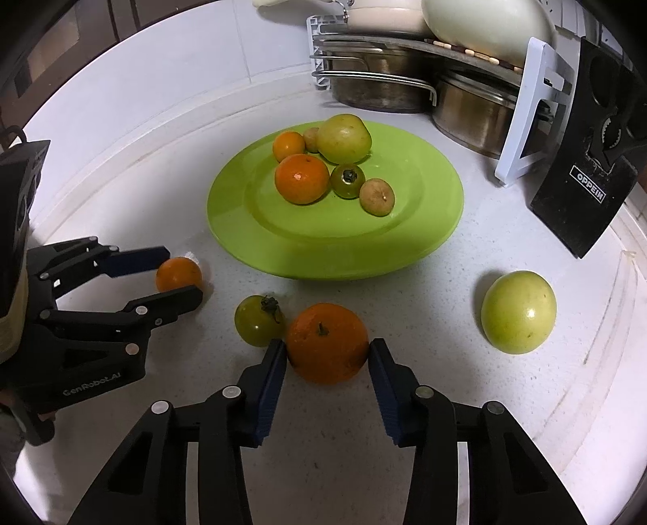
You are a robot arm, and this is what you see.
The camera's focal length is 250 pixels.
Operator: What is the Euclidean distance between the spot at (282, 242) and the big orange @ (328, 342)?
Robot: about 8.5 cm
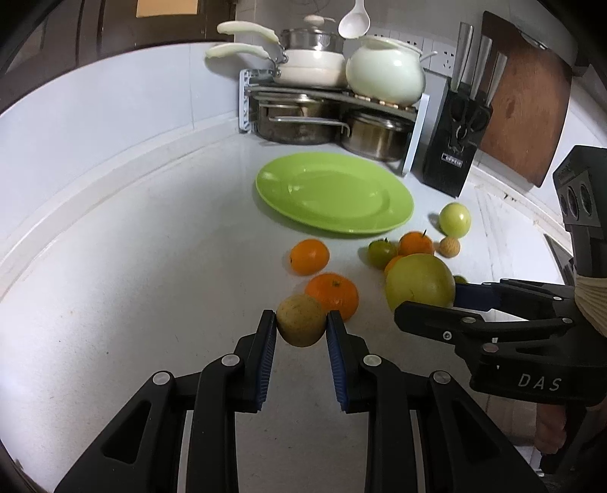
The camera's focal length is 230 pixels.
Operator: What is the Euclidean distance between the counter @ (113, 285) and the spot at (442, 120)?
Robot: about 52.8 cm
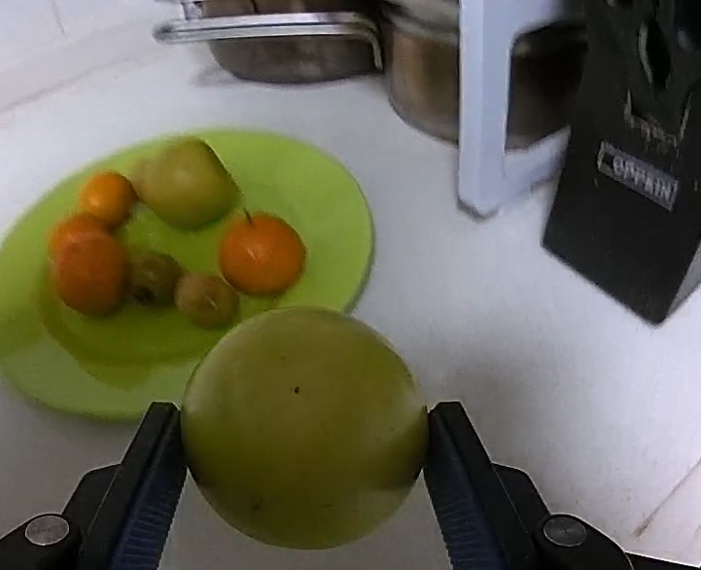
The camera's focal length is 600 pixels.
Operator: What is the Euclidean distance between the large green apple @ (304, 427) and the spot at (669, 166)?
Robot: about 20.6 cm
